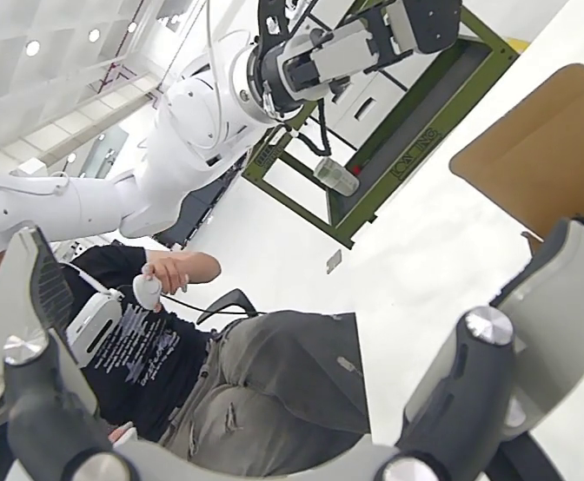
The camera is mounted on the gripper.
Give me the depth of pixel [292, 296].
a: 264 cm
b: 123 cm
a
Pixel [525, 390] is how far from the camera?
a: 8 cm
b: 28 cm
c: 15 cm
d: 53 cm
a
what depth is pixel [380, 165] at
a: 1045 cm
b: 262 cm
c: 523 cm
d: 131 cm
d
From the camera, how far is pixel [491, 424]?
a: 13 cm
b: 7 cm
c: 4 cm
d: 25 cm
b
